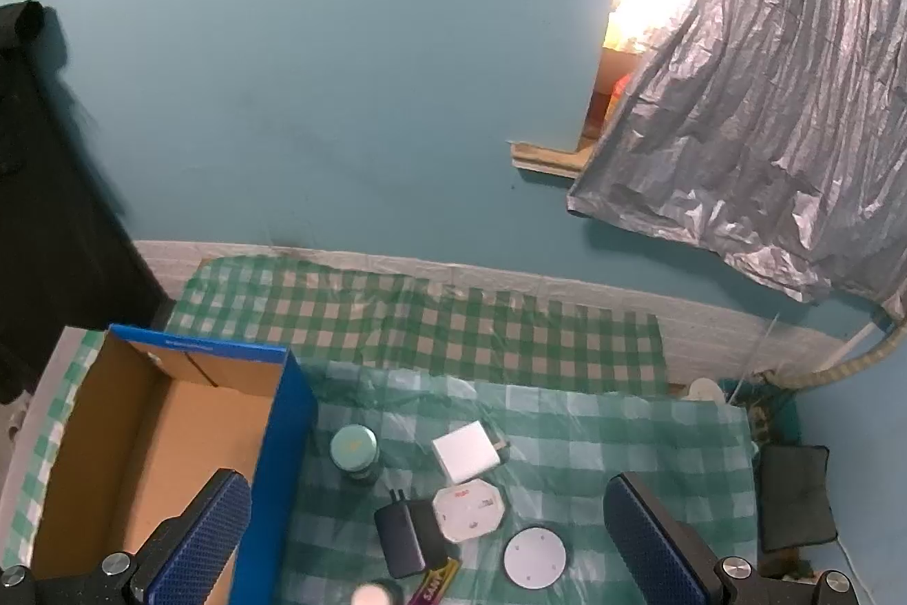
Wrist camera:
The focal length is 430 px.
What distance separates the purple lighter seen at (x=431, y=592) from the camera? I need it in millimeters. 338 millimeters
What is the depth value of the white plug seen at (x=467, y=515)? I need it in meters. 0.365 meters
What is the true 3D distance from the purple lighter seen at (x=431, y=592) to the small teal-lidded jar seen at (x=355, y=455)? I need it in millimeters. 144 millimeters
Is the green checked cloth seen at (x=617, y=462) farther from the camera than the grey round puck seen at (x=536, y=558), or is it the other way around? the green checked cloth
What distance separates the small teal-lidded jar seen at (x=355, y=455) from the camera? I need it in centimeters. 35.3 centimeters
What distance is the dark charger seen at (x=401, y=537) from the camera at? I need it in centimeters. 33.3 centimeters
